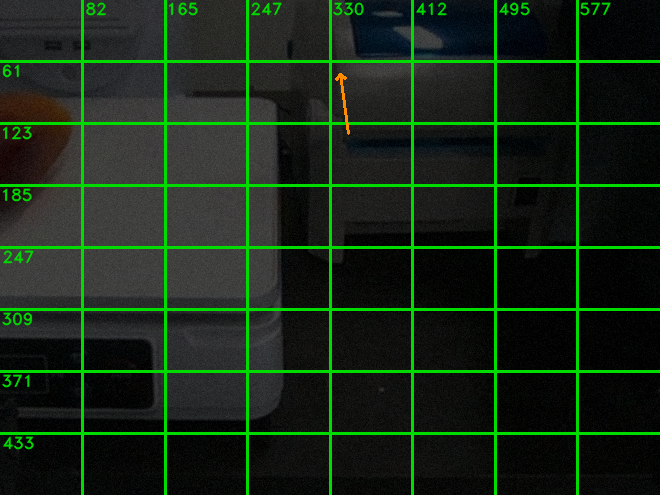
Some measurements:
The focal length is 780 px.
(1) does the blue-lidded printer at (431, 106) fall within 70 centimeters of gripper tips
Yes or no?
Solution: Yes
